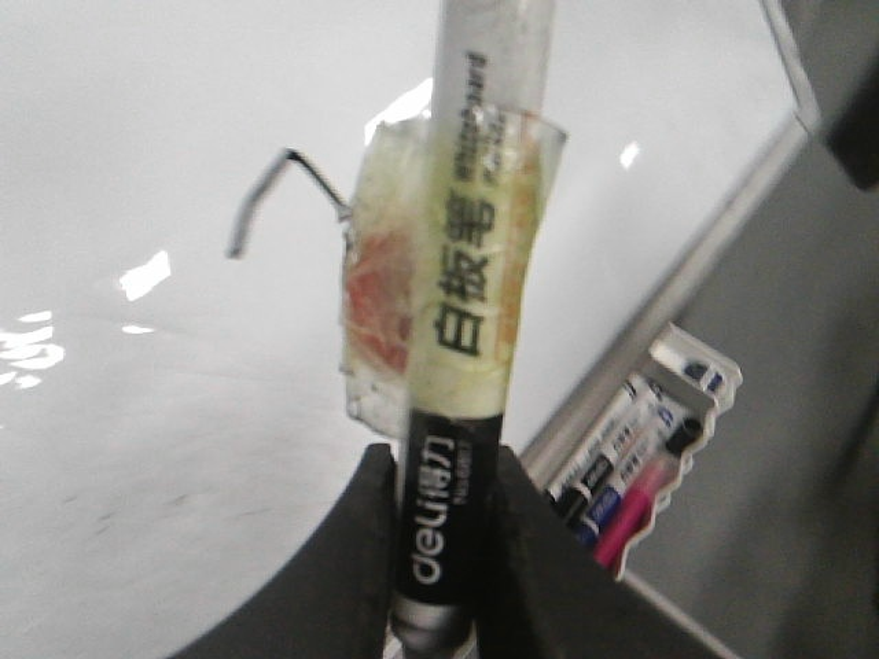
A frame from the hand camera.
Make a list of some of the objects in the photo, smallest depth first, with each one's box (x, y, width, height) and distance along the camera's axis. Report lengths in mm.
- clear plastic packet: [342, 118, 85, 320], 90 mm
- whiteboard: [0, 0, 798, 659], 189 mm
- black metal hook: [227, 148, 125, 110], 201 mm
- pink marker: [593, 419, 109, 149], 444 mm

